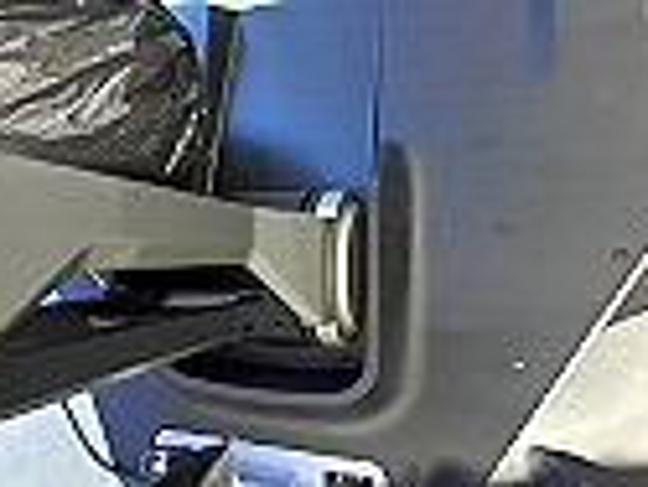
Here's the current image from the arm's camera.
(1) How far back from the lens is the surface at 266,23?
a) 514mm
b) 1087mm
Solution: a)
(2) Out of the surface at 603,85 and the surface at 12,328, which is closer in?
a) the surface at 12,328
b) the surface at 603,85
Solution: a)
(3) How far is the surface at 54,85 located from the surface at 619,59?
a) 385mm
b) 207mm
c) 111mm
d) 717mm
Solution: a)
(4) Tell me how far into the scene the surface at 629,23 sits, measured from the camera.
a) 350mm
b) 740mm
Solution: a)
